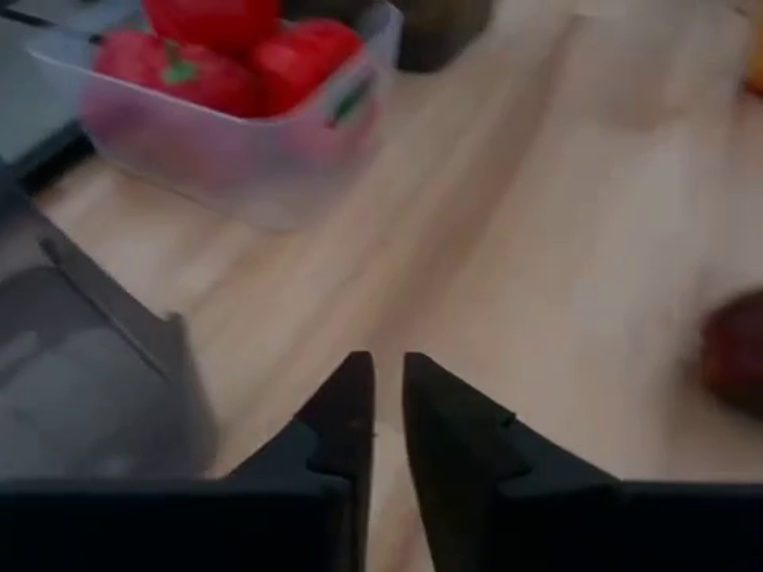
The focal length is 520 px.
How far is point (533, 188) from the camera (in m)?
0.316
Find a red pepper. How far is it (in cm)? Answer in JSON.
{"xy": [228, 30], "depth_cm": 29.6}
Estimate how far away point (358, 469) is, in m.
0.065
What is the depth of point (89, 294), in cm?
28.0
